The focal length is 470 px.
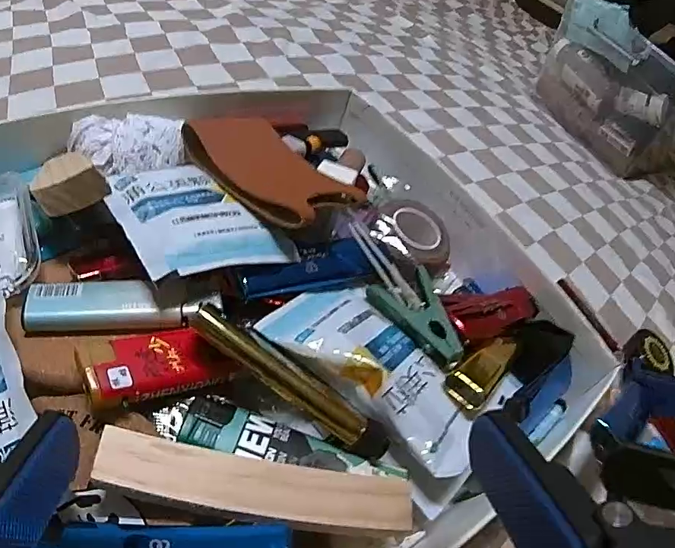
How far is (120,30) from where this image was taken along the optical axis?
39.4cm

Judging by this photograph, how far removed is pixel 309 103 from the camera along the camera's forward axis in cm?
31.9

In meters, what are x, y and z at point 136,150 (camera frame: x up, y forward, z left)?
(0.066, 0.224, 0.104)

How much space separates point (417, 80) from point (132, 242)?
1.491ft

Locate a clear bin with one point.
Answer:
[625,102]

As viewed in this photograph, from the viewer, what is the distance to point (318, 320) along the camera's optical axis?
0.187 meters

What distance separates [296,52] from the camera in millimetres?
468

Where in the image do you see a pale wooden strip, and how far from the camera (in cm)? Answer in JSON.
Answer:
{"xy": [252, 491], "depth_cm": 12.0}

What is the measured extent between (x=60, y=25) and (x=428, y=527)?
52.3 cm

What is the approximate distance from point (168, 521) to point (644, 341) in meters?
0.338

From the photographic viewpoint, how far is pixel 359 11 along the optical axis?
66.6 centimetres

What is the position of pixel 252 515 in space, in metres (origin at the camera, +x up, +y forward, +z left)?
(-0.067, 0.116, 0.022)

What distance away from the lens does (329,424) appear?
0.497 feet

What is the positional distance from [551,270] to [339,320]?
8.93 inches

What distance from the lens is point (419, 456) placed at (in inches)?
6.07

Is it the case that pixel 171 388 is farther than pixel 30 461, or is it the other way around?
pixel 171 388

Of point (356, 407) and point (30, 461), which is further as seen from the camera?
point (356, 407)

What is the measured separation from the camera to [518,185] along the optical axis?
422 millimetres

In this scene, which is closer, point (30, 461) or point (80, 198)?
point (30, 461)
